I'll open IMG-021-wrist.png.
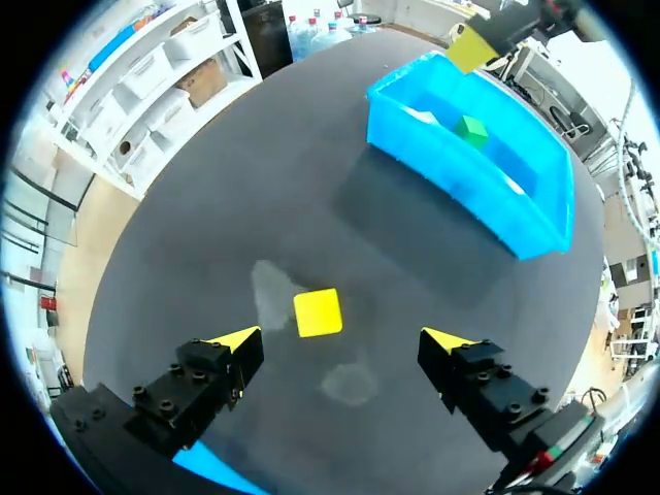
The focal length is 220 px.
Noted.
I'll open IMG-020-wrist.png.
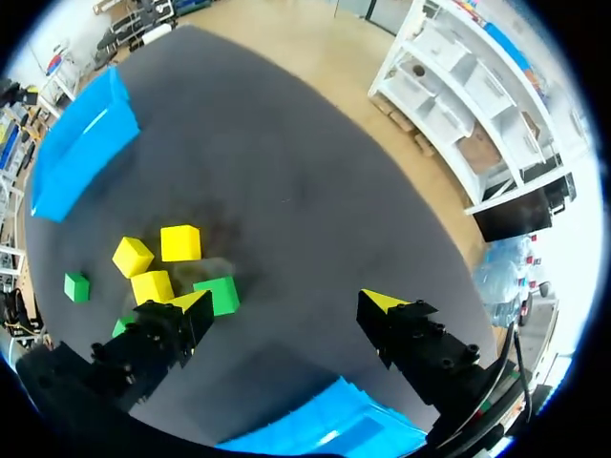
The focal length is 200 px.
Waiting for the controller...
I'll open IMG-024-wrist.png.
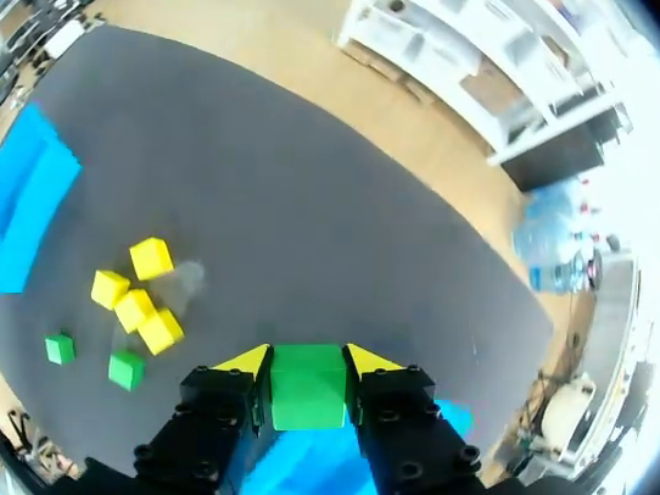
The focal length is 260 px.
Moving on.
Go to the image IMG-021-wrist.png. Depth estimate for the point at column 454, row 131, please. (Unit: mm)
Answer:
Estimated at 216 mm.
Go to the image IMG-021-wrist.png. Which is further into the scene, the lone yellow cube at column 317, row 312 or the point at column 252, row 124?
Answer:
The point at column 252, row 124, by depth.
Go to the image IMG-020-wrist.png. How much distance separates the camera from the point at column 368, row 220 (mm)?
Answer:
It's roughly 192 mm from the lens.
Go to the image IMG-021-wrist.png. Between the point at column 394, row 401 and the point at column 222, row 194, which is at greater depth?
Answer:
That's the point at column 222, row 194.
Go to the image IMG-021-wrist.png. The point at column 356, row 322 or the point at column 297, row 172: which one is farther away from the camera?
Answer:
The farther one is the point at column 297, row 172.
